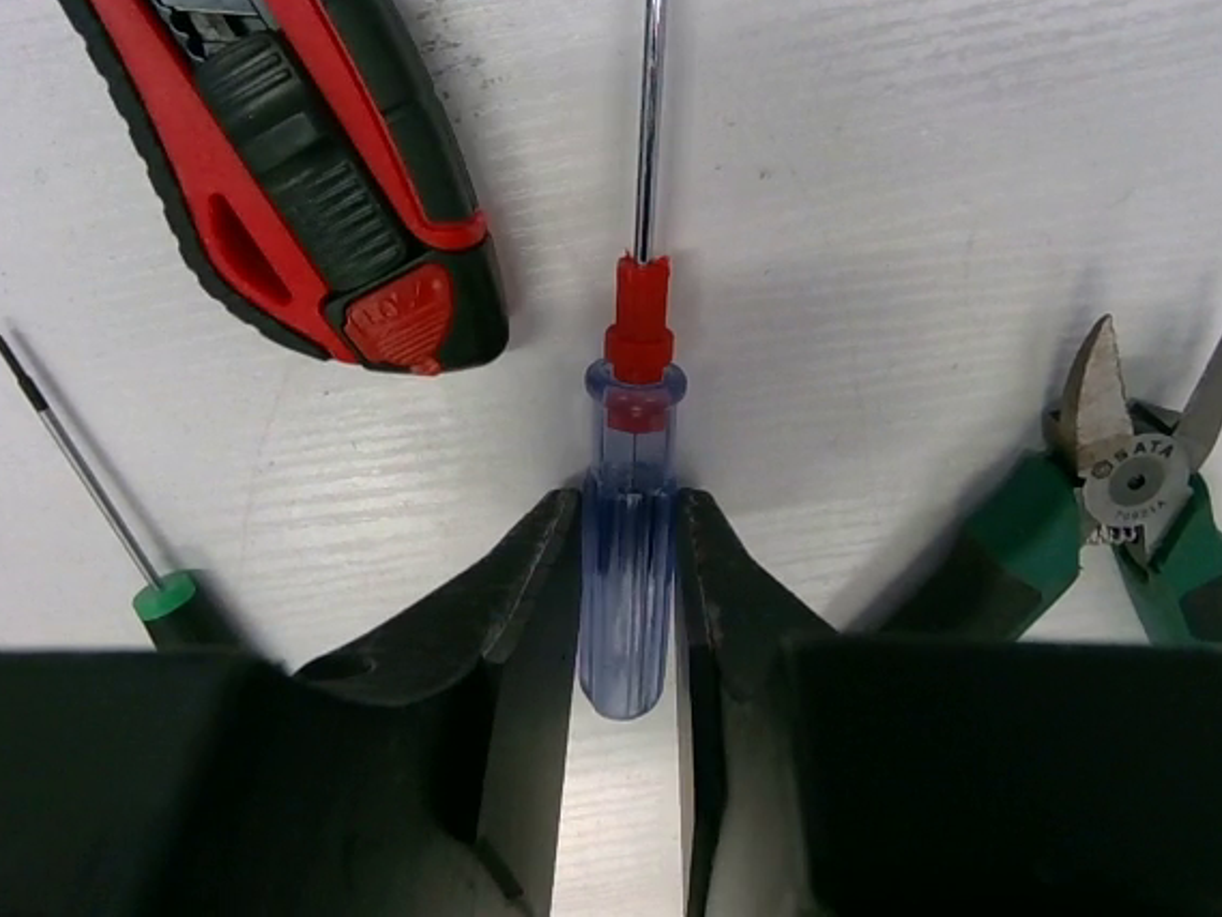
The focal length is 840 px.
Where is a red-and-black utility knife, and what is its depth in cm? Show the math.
Position in the image: (256, 56)
Edge pixels: (149, 171), (406, 36)
Size in the image = sqrt((406 - 149)^2 + (171 - 36)^2) = 290 px
Actual size: about 3.7 cm
Depth = focal length * actual size / size in the image = 840 * 3.7 / 290 = 10.7 cm
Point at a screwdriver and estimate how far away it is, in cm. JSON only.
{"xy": [636, 389], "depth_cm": 12.7}
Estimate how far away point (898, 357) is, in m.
0.14
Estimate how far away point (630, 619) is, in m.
0.15
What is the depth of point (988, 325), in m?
0.14
